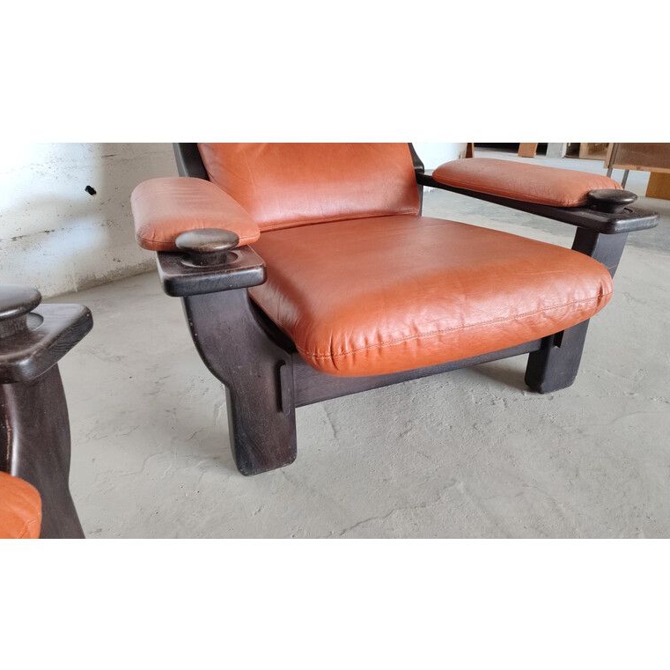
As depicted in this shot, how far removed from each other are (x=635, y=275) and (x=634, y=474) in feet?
5.42

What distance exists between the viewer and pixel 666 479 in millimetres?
1211

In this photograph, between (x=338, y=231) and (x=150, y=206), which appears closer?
(x=150, y=206)

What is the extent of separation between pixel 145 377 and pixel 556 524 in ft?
4.05

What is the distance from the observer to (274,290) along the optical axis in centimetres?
115

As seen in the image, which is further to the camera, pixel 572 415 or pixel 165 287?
pixel 572 415

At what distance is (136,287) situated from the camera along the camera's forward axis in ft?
7.90

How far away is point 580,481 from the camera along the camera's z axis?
1.21 meters

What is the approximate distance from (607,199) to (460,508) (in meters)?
0.82

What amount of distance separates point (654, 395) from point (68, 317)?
1.58 meters

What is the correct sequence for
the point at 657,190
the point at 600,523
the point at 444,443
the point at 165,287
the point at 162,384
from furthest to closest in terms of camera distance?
1. the point at 657,190
2. the point at 162,384
3. the point at 444,443
4. the point at 600,523
5. the point at 165,287

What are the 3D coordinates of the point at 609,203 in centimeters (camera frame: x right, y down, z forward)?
(67, -32, 127)

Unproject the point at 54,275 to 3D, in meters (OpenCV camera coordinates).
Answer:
(-1.22, -0.26, 2.28)

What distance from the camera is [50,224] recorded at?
2.22 metres

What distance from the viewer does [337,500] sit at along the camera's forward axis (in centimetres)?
116

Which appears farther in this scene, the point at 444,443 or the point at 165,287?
the point at 444,443

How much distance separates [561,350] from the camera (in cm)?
147

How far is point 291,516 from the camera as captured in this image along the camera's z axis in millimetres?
1123

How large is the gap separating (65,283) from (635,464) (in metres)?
2.28

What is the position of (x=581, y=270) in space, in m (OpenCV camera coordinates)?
(0.57, -0.15, 1.20)

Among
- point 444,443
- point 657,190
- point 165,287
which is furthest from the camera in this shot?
point 657,190

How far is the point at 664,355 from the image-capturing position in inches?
70.0

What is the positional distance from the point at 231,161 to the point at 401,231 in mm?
562
